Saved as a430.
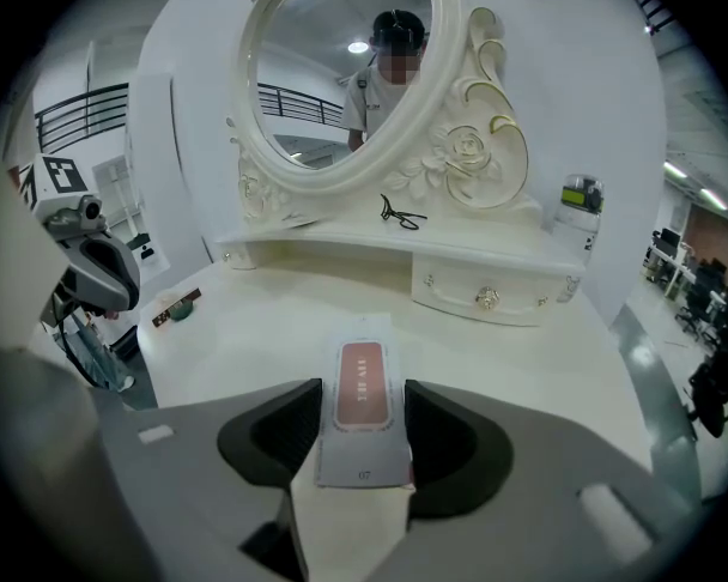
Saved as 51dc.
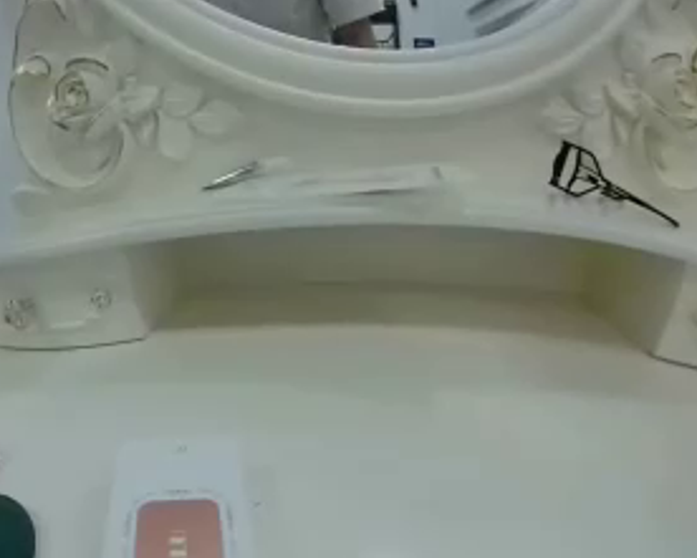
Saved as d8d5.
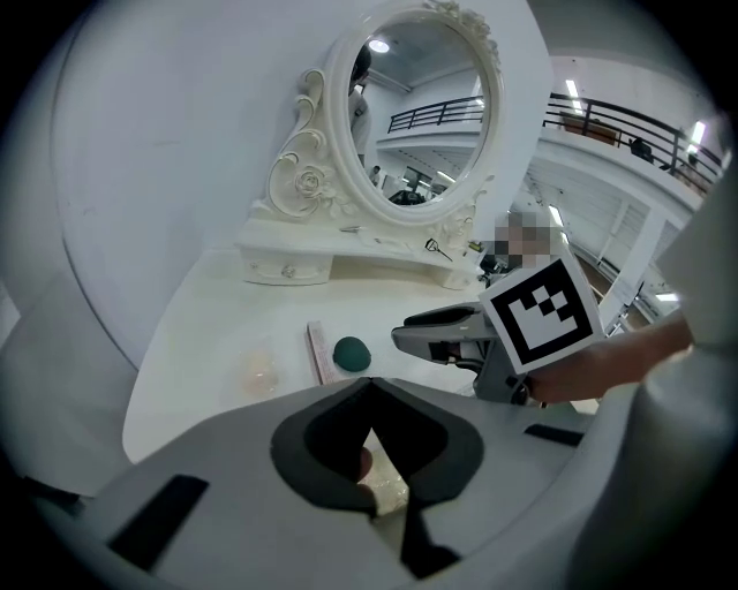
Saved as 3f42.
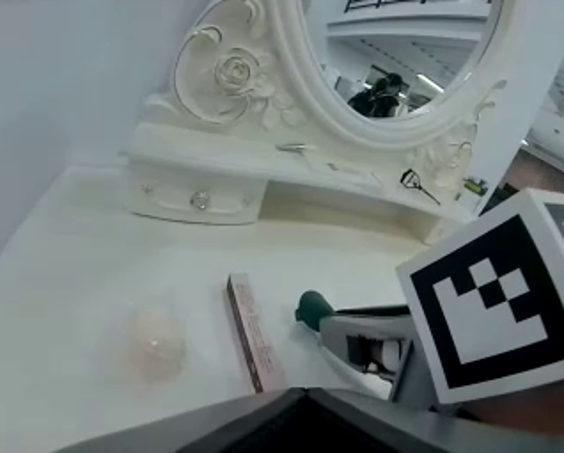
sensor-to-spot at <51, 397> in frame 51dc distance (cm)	18.1
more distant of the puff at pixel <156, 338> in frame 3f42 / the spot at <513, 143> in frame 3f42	spot at <513, 143> in frame 3f42
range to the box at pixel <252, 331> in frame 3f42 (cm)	20.5
